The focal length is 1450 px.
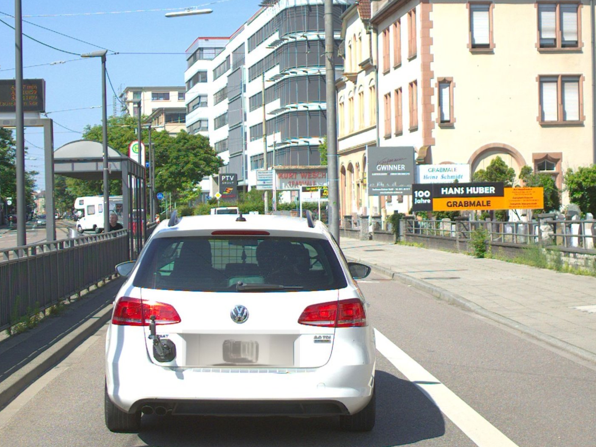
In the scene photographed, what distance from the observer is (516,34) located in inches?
2603

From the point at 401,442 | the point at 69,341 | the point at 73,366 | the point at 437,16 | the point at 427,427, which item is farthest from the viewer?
the point at 437,16

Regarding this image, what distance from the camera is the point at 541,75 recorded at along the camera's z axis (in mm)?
66849

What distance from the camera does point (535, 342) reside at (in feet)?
53.6

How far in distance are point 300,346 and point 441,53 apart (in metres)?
58.5

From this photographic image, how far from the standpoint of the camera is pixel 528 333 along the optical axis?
1758 cm

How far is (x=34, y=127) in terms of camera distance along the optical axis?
60.5 ft

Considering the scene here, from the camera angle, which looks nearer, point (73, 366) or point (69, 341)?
point (73, 366)

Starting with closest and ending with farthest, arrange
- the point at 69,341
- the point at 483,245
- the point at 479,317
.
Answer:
the point at 69,341
the point at 479,317
the point at 483,245

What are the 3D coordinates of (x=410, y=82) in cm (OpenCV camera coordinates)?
(561, -699, 7264)

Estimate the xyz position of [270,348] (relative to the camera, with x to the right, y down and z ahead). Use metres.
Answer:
(-0.16, 0.71, 8.31)

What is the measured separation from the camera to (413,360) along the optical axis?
1433 centimetres

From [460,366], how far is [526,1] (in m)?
54.2

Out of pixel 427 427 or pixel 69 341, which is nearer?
pixel 427 427

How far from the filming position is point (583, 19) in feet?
219

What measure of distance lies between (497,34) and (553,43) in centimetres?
259

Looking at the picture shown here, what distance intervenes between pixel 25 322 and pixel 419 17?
183ft

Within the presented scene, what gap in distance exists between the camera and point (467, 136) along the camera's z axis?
66026 mm

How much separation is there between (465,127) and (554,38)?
5702 mm

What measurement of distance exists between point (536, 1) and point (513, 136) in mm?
6143

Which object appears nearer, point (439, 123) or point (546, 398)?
point (546, 398)

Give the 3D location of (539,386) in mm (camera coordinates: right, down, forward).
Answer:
(2038, 1368, 12315)

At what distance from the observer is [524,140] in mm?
66305
